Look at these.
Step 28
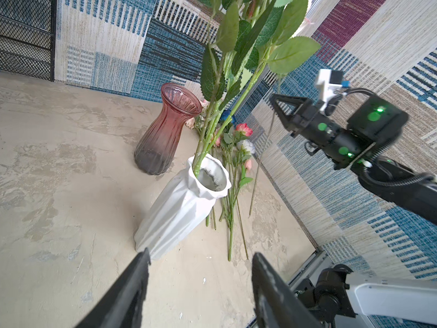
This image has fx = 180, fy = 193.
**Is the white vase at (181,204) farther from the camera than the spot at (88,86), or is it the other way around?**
spot at (88,86)

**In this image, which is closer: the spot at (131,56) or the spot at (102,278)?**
spot at (102,278)

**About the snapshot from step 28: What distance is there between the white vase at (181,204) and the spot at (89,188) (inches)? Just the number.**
10.2

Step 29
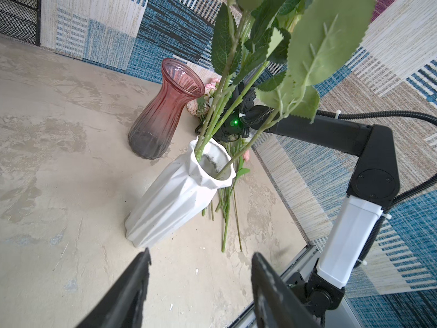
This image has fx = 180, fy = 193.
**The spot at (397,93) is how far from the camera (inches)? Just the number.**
23.9

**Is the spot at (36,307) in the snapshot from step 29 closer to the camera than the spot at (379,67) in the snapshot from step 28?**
yes

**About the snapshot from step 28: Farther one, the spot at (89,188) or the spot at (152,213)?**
spot at (89,188)

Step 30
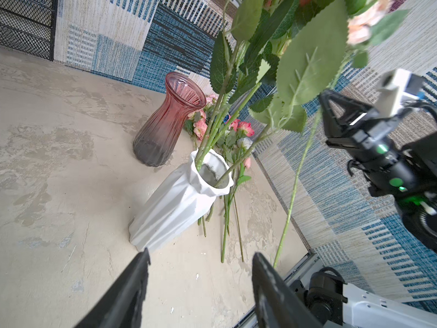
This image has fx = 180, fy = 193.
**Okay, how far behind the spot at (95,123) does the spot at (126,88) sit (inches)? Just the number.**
5.7

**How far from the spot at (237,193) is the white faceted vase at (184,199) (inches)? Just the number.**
17.1

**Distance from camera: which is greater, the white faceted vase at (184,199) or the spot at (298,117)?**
white faceted vase at (184,199)

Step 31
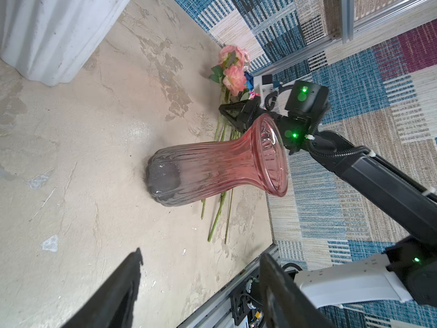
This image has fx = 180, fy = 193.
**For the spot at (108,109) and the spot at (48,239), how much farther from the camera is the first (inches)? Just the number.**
3.3

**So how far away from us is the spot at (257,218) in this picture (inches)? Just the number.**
27.5

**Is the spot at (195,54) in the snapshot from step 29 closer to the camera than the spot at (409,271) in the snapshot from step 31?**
no

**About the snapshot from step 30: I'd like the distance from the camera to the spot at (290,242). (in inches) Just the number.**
28.1

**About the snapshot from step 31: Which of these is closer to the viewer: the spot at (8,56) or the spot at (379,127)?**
spot at (8,56)

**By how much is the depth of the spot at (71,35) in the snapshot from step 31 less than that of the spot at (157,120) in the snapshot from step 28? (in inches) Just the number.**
10.0

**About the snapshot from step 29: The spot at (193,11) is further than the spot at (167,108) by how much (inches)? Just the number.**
7.8

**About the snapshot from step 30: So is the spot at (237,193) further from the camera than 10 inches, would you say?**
yes

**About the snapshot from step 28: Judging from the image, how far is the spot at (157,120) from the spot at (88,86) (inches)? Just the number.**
14.1

